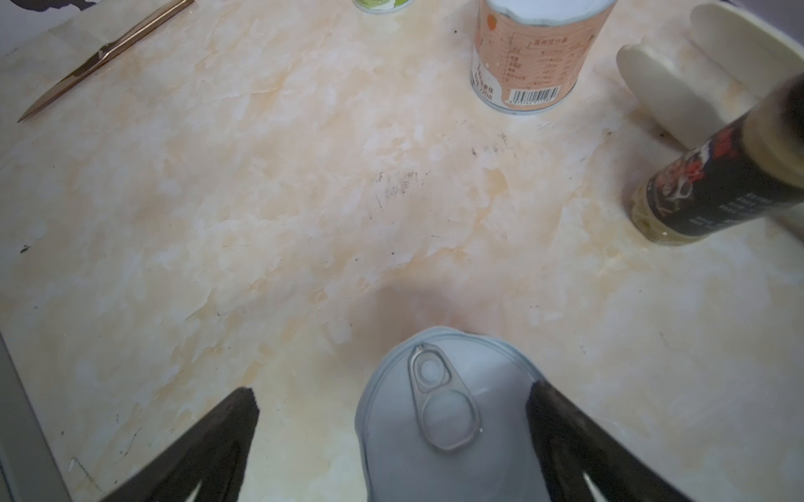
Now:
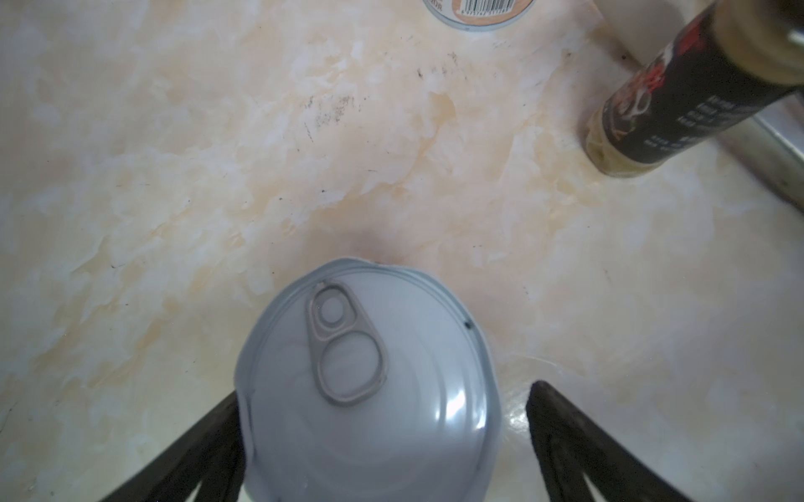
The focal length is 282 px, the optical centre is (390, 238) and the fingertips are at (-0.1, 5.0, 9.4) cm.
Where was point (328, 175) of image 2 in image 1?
[396, 239]
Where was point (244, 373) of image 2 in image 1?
[360, 419]
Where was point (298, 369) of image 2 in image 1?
[405, 419]
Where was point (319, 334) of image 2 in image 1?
[421, 390]
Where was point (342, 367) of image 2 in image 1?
[441, 419]
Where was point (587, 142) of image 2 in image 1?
[633, 213]
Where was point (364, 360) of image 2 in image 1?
[459, 415]
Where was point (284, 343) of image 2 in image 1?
[392, 395]
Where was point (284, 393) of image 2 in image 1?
[397, 440]
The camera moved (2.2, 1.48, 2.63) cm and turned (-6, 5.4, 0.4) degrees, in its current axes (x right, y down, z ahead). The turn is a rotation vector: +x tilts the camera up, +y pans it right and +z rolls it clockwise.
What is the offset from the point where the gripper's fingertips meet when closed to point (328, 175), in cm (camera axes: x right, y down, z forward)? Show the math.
Same point in image 1: (396, 239)
Lens distortion: small
Without the rotation = (396, 239) rotated by (6, -5.4, -0.4) degrees = (369, 209)
Disparity in x = 369 − 328 = 41 px
Pixels from centre = 369 − 390 = -21 px
Depth = (focal length × move right − pixels from centre × move ahead) ÷ disparity = (282 × 2.2 − (-21) × 2.63) ÷ 41 = (620.4 − (-55.23)) ÷ 41 = 675.63 ÷ 41 = 16.5 cm
Right of the camera ≈ -3.6 cm
Down from the camera ≈ -3.4 cm
From the fingertips = (right, down, depth) − fingertips = (-3.6, -3.4, 16.5) − (-0.1, 5.0, 9.4) = (-3.5, -8.4, 7.1) cm
Between the fingers? no
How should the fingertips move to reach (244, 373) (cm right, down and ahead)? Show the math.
Same point in image 1: (360, 419)
Lens distortion: small
Without the rotation = (360, 419) rotated by (6, -5.4, -0.4) degrees = (336, 382)
Disparity in x = 336 − 244 = 92 px
Pixels from centre = 336 − 390 = -54 px
Depth = (focal length × move right − pixels from centre × move ahead) ÷ disparity = (282 × 2.2 − (-54) × 2.63) ÷ 92 = (620.4 − (-142.02)) ÷ 92 = 762.42 ÷ 92 = 8.3 cm
Right of the camera ≈ -4.3 cm
Down from the camera ≈ 3.7 cm
From the fingertips = (right, down, depth) − fingertips = (-4.3, 3.7, 8.3) − (-0.1, 5.0, 9.4) = (-4.2, -1.3, -1.1) cm
Between the fingers? maybe
